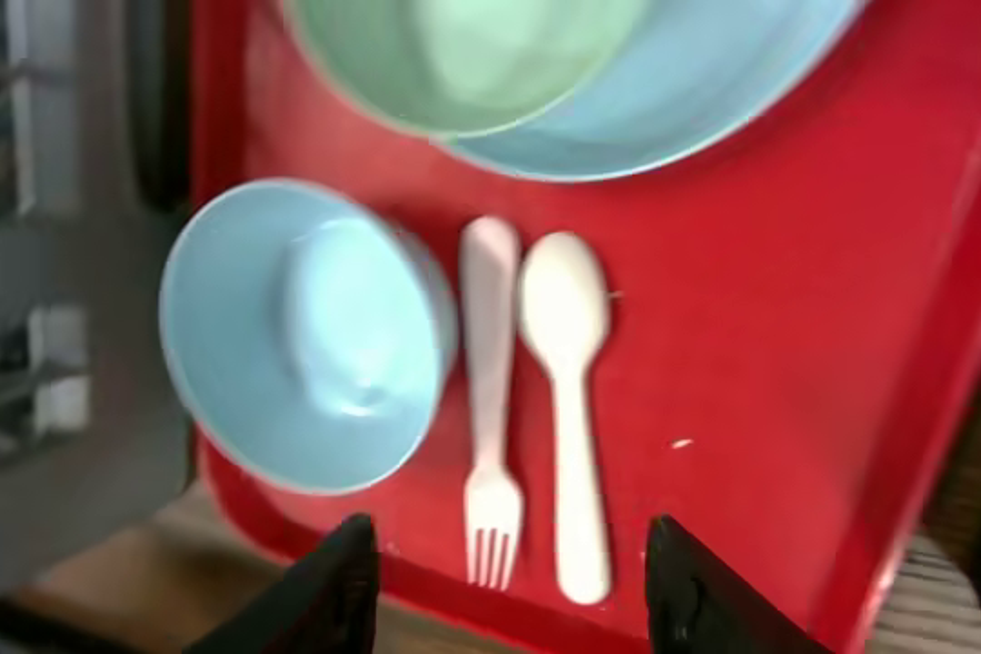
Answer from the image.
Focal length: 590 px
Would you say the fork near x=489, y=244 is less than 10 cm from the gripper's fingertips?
no
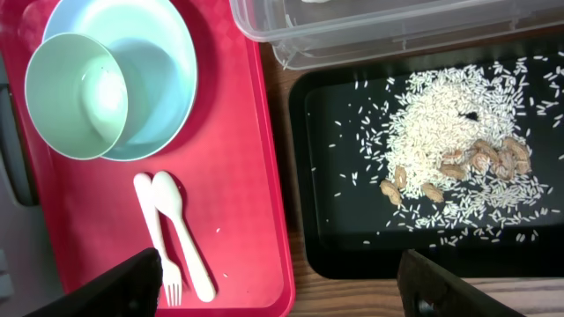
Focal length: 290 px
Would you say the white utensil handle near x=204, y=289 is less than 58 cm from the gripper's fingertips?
yes
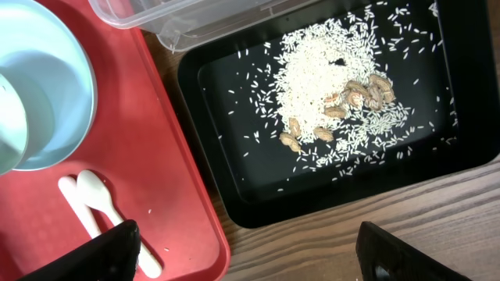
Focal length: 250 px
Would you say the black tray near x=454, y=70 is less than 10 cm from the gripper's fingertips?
no
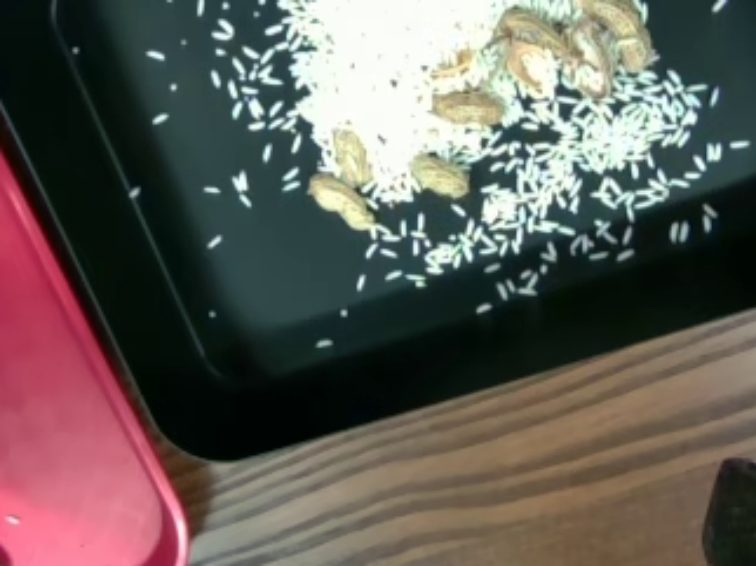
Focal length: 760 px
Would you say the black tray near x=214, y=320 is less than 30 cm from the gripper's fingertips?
yes
